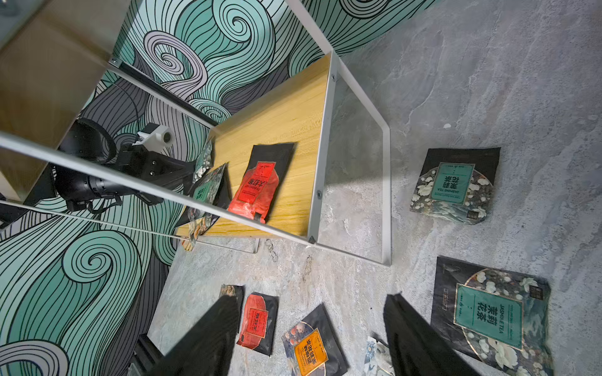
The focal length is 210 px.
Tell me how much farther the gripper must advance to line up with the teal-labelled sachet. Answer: 16.3 centimetres
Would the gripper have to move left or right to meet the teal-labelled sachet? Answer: Right
